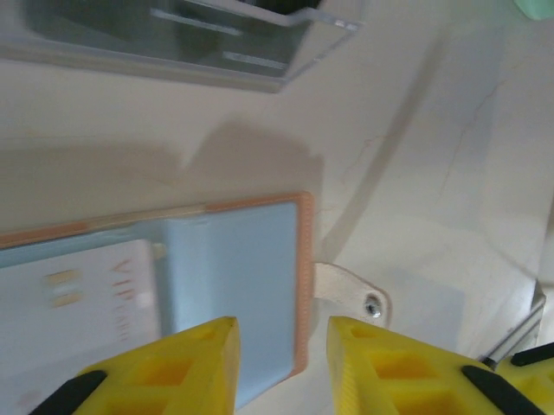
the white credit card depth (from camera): 11cm
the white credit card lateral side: left
